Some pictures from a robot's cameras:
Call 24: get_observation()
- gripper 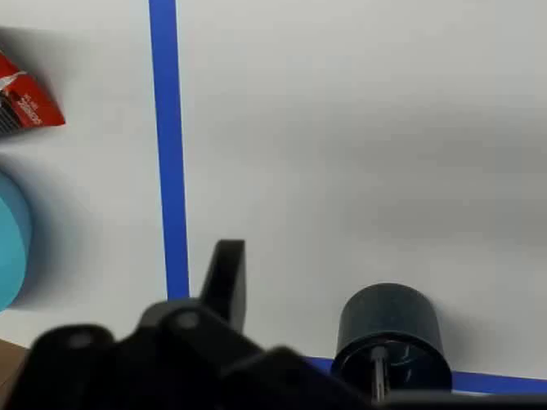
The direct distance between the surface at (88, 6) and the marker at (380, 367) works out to 40.6 centimetres.
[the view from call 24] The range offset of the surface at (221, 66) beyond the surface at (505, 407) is 41.7 centimetres.
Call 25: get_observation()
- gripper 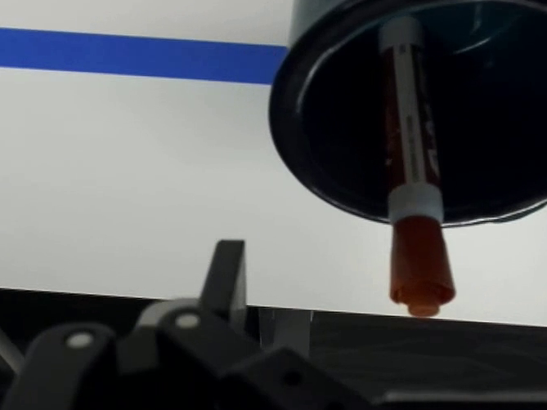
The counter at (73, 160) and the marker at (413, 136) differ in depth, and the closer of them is the marker.
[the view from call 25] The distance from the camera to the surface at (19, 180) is 36.2 centimetres.
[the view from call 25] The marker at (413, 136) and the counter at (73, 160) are 22.2 centimetres apart.
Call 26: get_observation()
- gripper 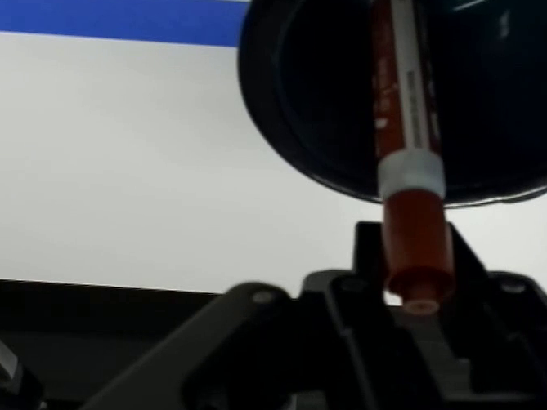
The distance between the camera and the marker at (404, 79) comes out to 15.3 centimetres.
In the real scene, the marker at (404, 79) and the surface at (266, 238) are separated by 22.7 centimetres, point to point.
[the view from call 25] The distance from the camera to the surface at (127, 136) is 32.1 centimetres.
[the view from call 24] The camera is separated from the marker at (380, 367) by 54.3 centimetres.
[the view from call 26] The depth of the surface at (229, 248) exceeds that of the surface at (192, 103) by 10.6 centimetres.
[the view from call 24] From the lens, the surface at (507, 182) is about 51.0 centimetres away.
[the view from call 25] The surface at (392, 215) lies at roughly 17.7 centimetres from the camera.
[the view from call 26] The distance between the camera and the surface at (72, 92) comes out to 27.9 centimetres.
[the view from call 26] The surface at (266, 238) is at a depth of 37.1 centimetres.
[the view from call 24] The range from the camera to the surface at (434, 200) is 52.8 centimetres.
